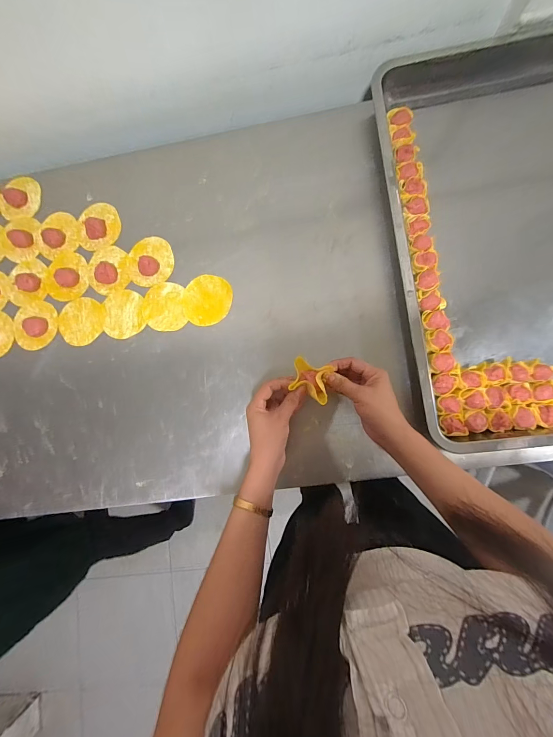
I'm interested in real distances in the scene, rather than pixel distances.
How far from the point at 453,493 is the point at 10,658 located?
65.58 inches

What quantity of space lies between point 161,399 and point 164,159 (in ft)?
1.377

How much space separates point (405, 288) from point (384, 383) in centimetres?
15.1

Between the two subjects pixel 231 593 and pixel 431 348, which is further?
pixel 431 348

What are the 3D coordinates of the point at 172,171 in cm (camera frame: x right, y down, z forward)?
(-18.1, -34.3, 56.8)

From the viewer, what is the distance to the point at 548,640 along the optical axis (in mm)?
165

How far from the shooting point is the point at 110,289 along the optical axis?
0.554 metres

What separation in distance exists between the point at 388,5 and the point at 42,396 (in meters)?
0.804

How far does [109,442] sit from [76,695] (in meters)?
1.482

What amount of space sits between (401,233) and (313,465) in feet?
1.183

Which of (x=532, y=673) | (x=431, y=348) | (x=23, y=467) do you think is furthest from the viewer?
(x=23, y=467)

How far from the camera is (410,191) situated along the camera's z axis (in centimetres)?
48.9

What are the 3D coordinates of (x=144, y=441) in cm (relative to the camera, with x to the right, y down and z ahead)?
(-21.1, 11.7, 52.7)

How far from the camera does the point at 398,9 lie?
0.479 meters

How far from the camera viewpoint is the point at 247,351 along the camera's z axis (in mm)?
519

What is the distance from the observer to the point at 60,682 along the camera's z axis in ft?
4.219

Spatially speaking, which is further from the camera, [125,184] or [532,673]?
[125,184]

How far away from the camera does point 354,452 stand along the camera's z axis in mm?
493

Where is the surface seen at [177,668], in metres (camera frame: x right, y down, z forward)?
(-0.089, 0.270, 0.299)

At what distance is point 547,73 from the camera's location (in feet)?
1.773

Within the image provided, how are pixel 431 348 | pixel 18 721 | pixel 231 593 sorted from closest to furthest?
pixel 231 593 → pixel 431 348 → pixel 18 721

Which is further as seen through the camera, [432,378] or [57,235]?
[57,235]

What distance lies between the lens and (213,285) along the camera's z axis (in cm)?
54.0
